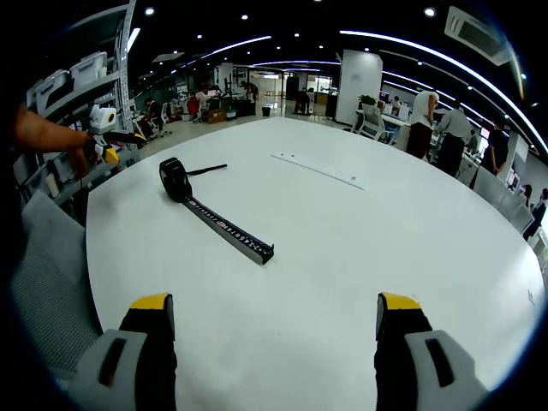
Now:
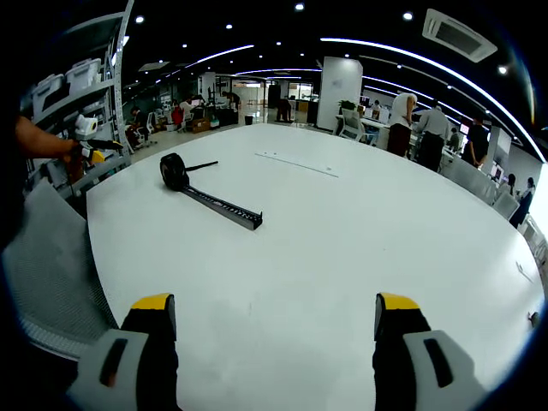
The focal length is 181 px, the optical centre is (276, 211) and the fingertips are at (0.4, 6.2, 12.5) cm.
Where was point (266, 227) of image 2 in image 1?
[277, 260]
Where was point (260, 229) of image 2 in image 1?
[270, 263]
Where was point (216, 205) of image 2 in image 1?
[219, 226]
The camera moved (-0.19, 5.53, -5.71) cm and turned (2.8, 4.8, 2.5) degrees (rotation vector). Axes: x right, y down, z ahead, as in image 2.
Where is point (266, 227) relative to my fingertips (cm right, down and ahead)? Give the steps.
Match in image 1: (277, 260)
Lens distortion: small
With the camera's turn undone = (277, 260) rotated by (-2.8, -4.8, -2.5) degrees = (264, 270)
Parallax in y = 270 - 227 = 43 px
Pixels from centre = 270 - 211 = 59 px
Depth = (focal length * move down - pixels from centre * move ahead) / parallax = (181 * 5.53 - 59 * (-5.71)) / 43 = (1000.93 - (-336.89)) / 43 = 1337.82 / 43 = 31.1 cm
Right of the camera = (x - centre x) * depth / focal length = (266 - 276) * 31.1 / 181 = -1.7 cm
Down from the camera = (y - centre y) * depth / focal length = (227 - 211) * 31.1 / 181 = 2.7 cm
Offset = (right, down, depth) - fingertips = (-1.7, 2.7, 31.1) - (0.4, 6.2, 12.5) = (-2.1, -3.5, 18.6) cm
Would closing now pinch that exact spot? no
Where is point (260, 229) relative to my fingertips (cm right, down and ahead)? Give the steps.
Match in image 1: (270, 263)
Lens distortion: small
With the camera's turn undone = (270, 263) rotated by (-2.8, -4.8, -2.5) degrees = (257, 274)
Parallax in y = 274 - 229 = 45 px
Pixels from centre = 274 - 211 = 63 px
Depth = (focal length * move down - pixels from centre * move ahead) / parallax = (181 * 5.53 - 63 * (-5.71)) / 45 = (1000.93 - (-359.73)) / 45 = 1360.66 / 45 = 30.2 cm
Right of the camera = (x - centre x) * depth / focal length = (260 - 276) * 30.2 / 181 = -2.7 cm
Down from the camera = (y - centre y) * depth / focal length = (229 - 211) * 30.2 / 181 = 3.0 cm
Offset = (right, down, depth) - fingertips = (-2.7, 3.0, 30.2) - (0.4, 6.2, 12.5) = (-3.1, -3.2, 17.7) cm
Would closing now pinch that exact spot? no
